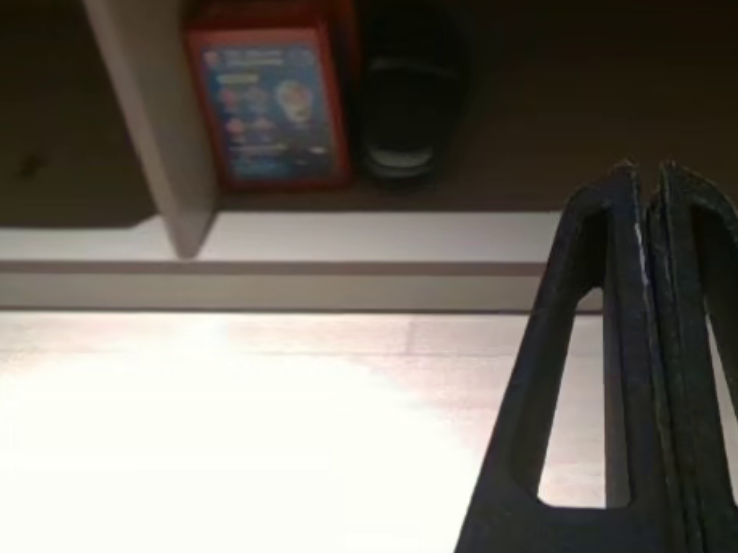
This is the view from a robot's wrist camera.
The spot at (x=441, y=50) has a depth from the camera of 46.4 inches.
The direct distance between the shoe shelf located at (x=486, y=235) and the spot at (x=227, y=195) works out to 11.2 inches.
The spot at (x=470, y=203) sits 42.5 inches from the camera.
